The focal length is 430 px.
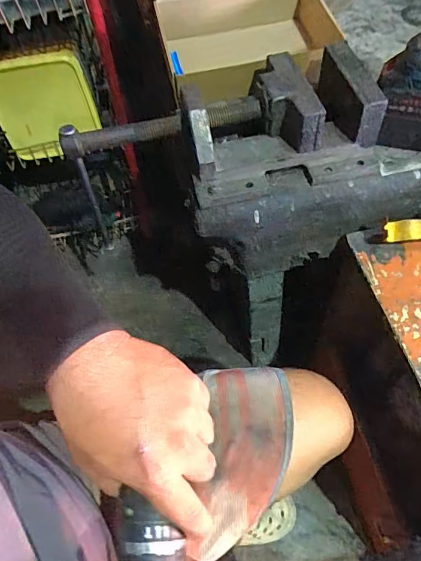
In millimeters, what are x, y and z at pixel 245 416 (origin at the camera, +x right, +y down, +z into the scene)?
(40, 155, 485)

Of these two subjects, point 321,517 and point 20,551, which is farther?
point 321,517

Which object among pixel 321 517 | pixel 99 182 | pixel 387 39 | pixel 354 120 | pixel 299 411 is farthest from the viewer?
pixel 99 182

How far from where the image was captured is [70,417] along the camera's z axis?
0.29m

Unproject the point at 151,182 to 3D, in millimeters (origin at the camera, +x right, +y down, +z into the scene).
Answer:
(-163, -272, 1205)

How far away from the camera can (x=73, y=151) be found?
0.58 metres

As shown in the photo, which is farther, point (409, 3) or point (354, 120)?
point (409, 3)

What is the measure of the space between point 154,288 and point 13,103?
53.2cm

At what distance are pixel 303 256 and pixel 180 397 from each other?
425mm

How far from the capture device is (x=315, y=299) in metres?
0.77

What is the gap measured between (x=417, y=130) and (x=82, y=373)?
0.56 m

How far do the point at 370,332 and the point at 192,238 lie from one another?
69.3 centimetres

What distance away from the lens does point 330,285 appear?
2.426 feet

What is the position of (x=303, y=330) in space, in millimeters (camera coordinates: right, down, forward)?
(180, 98, 826)

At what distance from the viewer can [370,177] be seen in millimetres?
599

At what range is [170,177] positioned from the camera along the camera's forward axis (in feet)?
3.87

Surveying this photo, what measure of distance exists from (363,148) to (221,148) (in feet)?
0.64

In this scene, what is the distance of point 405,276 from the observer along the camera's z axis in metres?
0.59

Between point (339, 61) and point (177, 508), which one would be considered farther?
point (339, 61)

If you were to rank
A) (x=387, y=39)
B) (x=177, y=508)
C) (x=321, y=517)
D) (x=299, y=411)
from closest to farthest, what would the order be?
1. (x=177, y=508)
2. (x=299, y=411)
3. (x=387, y=39)
4. (x=321, y=517)

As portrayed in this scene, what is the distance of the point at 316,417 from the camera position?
48.2 centimetres

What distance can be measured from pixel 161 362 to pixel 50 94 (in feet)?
2.43

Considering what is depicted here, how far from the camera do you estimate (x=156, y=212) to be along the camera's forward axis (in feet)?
4.22
